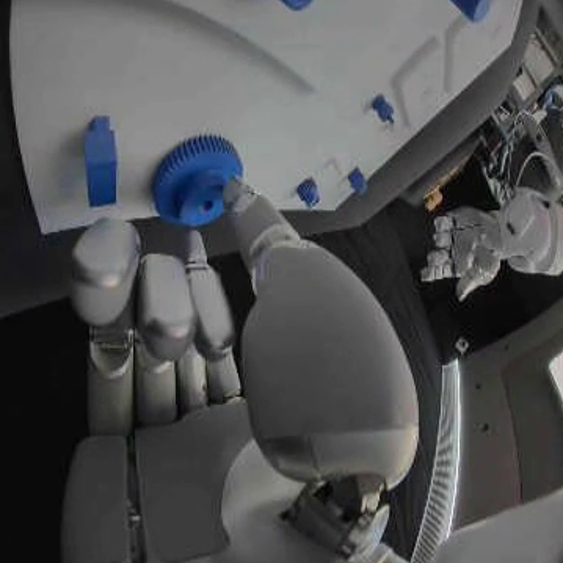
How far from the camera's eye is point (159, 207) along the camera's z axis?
4.28 inches

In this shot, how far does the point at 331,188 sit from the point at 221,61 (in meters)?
0.226

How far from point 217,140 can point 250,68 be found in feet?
0.125

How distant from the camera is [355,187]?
26.1 centimetres

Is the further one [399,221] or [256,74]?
[399,221]

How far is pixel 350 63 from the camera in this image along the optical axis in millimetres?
102

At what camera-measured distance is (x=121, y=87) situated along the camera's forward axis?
0.053 meters

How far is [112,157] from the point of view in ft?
0.178

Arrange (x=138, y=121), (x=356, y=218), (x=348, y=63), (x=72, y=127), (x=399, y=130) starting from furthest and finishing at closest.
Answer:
(x=356, y=218) > (x=399, y=130) > (x=348, y=63) > (x=138, y=121) > (x=72, y=127)

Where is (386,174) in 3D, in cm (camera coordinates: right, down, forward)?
(21.4, -16.6, 37.8)

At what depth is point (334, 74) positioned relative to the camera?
100 millimetres

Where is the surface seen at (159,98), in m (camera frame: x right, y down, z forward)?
(-0.051, -0.066, 0.068)

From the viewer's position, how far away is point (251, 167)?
15.0 cm

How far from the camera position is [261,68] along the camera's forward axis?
0.084 m

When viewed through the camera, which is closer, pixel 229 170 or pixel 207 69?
pixel 207 69

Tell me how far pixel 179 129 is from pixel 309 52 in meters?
0.072

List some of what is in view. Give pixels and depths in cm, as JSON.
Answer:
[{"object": "blue gear", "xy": [196, 181], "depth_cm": 10.4}]

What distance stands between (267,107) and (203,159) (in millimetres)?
46
